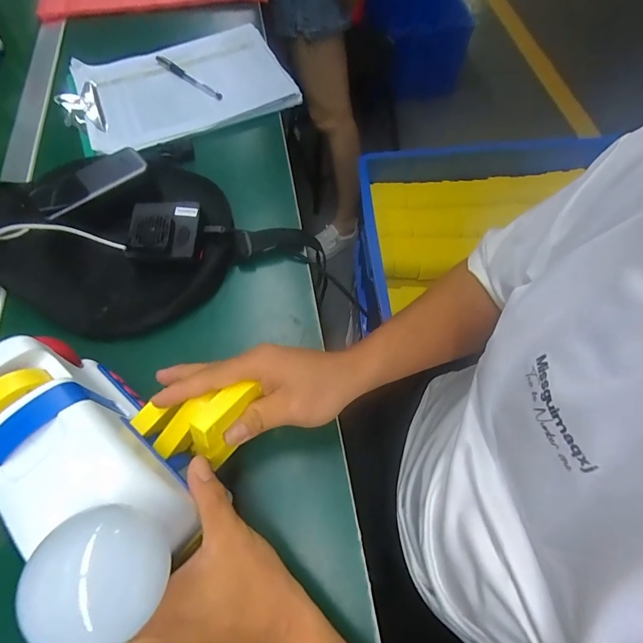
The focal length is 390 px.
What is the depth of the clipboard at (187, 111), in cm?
61.1
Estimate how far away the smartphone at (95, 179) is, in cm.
46.2
